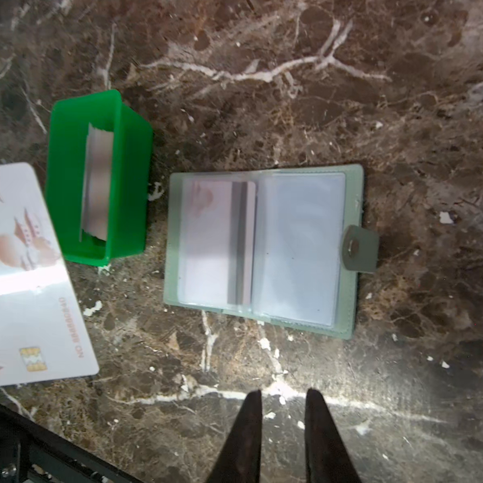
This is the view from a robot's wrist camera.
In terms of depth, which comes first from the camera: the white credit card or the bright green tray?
the white credit card
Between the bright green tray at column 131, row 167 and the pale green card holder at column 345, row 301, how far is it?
That's roughly 20.3 cm.
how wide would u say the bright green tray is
Something like 9.8 cm.
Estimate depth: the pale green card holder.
Depth: 17.3 cm.
